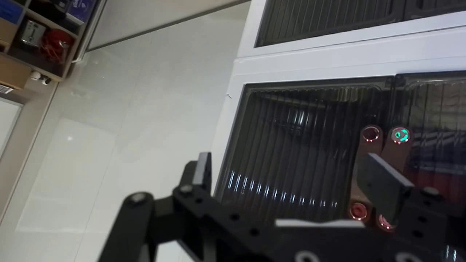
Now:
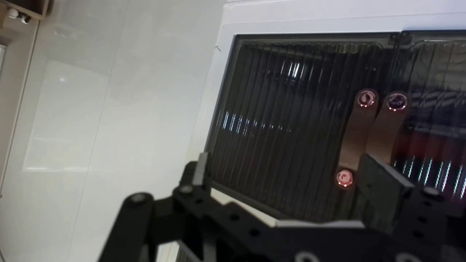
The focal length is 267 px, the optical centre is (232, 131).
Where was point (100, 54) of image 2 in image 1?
[111, 112]
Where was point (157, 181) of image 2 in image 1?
hidden
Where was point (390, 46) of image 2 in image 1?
[387, 88]
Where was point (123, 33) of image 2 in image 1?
[135, 94]
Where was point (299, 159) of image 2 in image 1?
[309, 200]
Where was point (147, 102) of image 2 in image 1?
[153, 157]
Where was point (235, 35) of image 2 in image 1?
[244, 85]
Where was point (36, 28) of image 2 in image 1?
[55, 89]
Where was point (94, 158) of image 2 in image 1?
[93, 215]
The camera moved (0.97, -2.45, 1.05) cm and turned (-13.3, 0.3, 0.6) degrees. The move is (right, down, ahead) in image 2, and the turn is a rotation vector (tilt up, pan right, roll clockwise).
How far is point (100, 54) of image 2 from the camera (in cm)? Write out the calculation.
Match in image 1: (111, 112)
Lens distortion: small
Without the rotation = (111, 112) rotated by (13.3, -0.3, -0.6) degrees = (103, 49)
Disparity in y = 49 - 54 = -5 px, too small to triangulate
Depth by eye ≈ 123.5 cm
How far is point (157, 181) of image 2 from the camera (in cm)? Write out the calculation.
Match in image 1: hidden, so can't triangulate
Depth by eye ≈ 85.3 cm
